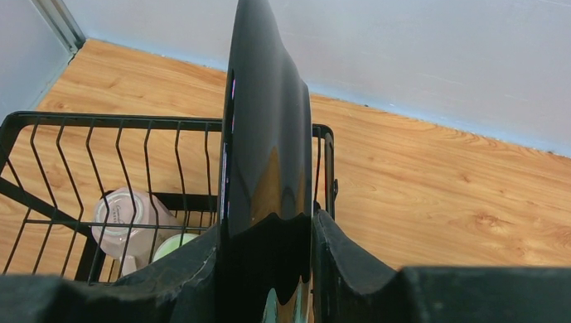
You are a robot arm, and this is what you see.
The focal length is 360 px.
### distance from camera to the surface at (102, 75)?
63.3 cm

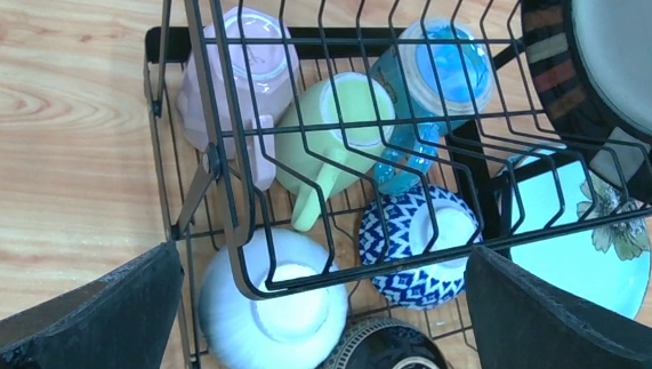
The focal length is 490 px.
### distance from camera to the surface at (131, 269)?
11.5 cm

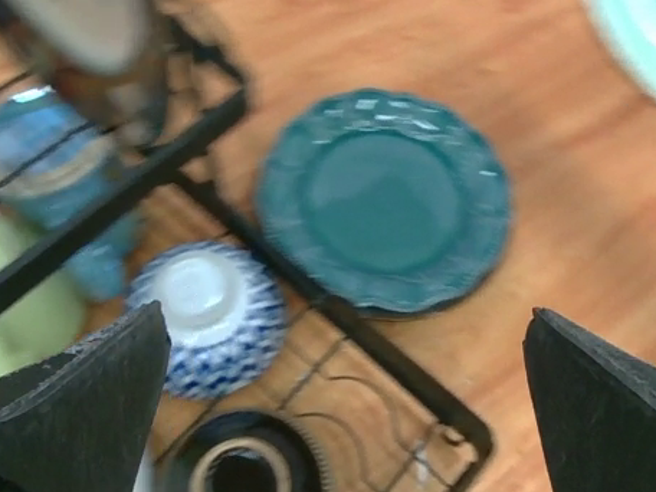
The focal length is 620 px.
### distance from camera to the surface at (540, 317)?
13.9 cm

